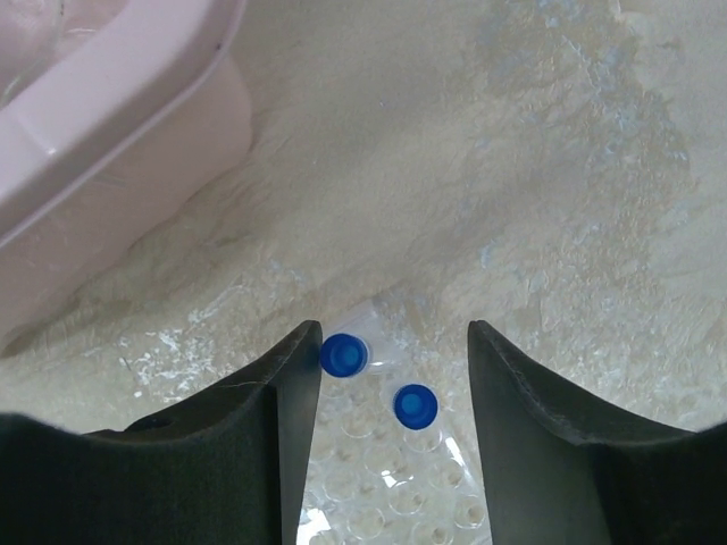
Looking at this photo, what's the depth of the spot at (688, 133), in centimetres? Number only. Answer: 23
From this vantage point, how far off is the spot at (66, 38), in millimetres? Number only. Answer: 223
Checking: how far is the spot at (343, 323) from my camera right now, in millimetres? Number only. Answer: 229
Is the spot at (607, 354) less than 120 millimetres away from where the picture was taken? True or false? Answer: False.
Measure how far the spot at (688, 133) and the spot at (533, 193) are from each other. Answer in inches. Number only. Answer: 3
